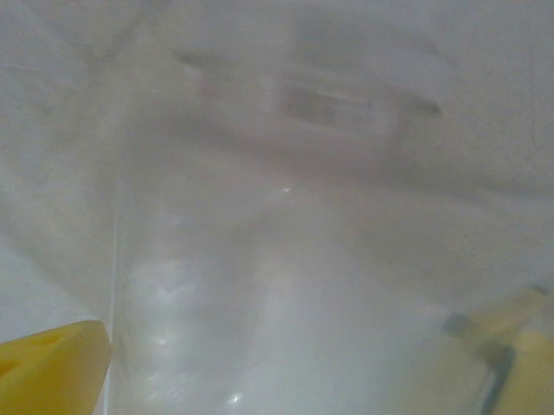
Question: I'm trying to tell which is farther from the camera, the spot at x=371, y=209 or the spot at x=15, y=147.
Answer: The spot at x=15, y=147.

Question: Under 8 inches from the camera, the spot at x=304, y=188? True or false?
Answer: True.

Question: Range to the spot at x=350, y=390 (inches)?
Answer: 4.8 inches.

Question: I'd like the distance from the camera to the spot at x=359, y=389. Report lengths in inches.
Answer: 4.8 inches.

Question: How far back from the lens is the spot at x=258, y=244 (inches)?
Answer: 4.6 inches.

Question: Say how far the spot at x=359, y=389 is from the spot at x=304, y=188. Report lengths in inches.
Answer: 3.0 inches.

